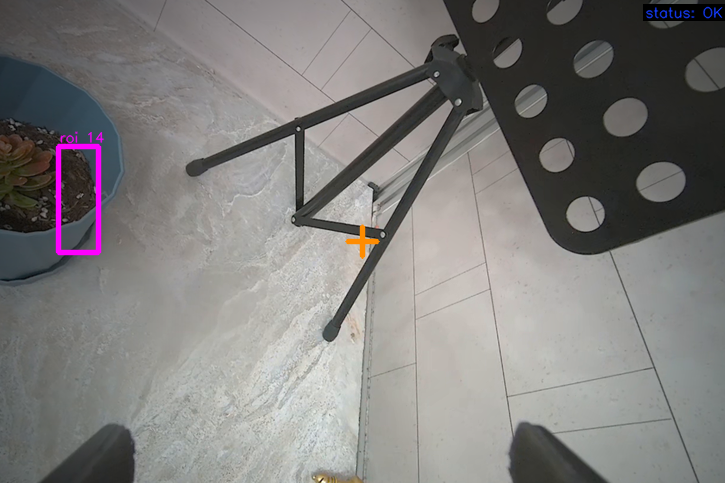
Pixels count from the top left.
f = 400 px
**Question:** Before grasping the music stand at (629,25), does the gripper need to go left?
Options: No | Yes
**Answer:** No

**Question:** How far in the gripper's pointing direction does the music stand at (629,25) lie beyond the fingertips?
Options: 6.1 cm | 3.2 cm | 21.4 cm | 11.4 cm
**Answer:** 21.4 cm

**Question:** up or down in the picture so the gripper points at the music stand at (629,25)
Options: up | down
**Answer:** up

